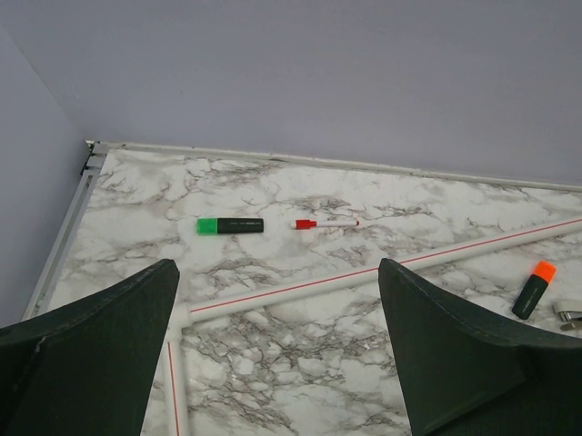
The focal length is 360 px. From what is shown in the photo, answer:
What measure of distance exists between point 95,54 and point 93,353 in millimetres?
541

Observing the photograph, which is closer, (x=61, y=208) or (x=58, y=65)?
(x=58, y=65)

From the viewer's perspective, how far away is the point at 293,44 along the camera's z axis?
461 mm

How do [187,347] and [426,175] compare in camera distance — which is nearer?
[187,347]

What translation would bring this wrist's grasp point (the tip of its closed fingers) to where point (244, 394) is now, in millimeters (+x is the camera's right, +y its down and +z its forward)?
(-59, 208, 316)

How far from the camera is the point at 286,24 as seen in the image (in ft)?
1.432

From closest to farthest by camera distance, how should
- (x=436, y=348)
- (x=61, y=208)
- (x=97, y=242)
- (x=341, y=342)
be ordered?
(x=436, y=348) < (x=341, y=342) < (x=97, y=242) < (x=61, y=208)

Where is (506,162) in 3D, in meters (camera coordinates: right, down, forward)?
(0.378, -0.107, 0.627)

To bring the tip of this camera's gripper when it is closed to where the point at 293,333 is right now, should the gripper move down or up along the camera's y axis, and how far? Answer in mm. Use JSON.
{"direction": "down", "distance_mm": 139}

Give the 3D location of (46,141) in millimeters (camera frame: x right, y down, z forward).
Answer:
(-392, -129, 558)

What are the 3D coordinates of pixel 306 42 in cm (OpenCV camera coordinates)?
(1.7, -23.2, 45.6)

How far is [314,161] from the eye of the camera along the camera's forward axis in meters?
0.649

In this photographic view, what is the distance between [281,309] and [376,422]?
194 millimetres

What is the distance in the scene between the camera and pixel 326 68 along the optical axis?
0.491 metres

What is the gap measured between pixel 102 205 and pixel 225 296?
26.1cm

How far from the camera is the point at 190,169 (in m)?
0.627

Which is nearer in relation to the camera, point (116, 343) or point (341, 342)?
point (116, 343)

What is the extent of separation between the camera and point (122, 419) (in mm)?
101

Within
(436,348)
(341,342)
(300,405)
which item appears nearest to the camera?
(436,348)

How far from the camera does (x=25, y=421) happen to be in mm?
68

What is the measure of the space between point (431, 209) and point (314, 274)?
0.241 meters

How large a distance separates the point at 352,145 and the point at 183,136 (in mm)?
299

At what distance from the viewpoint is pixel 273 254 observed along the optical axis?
0.559m

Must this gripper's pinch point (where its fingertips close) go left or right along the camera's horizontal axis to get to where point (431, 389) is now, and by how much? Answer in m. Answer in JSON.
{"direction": "right", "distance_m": 0.043}

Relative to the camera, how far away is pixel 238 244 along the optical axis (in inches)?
22.22

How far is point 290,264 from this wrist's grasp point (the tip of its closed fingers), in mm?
407

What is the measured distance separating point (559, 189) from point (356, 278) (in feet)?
1.437
